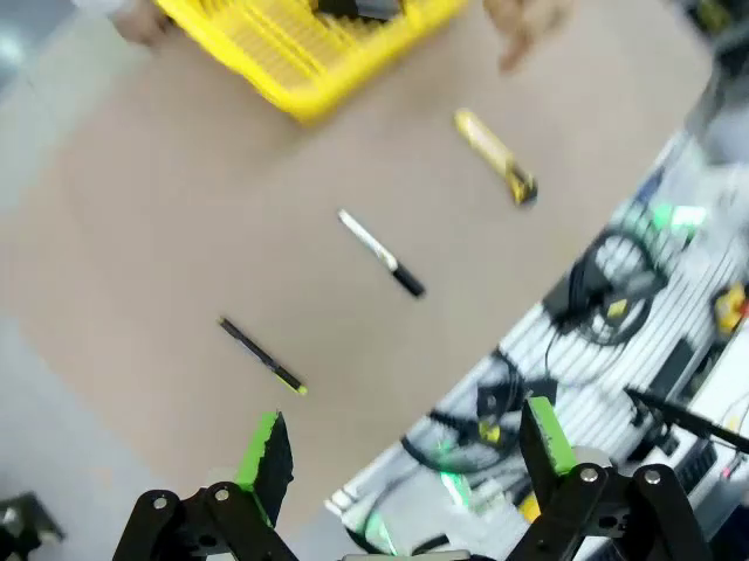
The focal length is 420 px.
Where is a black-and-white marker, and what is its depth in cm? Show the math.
Location: (383, 253)
Edges: (339, 212), (423, 296)
Size in pixels = √((423 - 339)² + (296 - 212)²) = 119 px
Real size ≈ 13.8 cm
Distance = focal length · real size / size in pixels = 420 · 13.8 / 119 = 48.7 cm
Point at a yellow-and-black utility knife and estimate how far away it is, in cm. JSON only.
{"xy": [497, 156], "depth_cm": 49.8}
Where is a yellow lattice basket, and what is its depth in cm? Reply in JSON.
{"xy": [282, 60], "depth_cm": 45.4}
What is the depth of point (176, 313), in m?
0.469
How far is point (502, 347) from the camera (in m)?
0.688
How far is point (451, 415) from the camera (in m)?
0.679
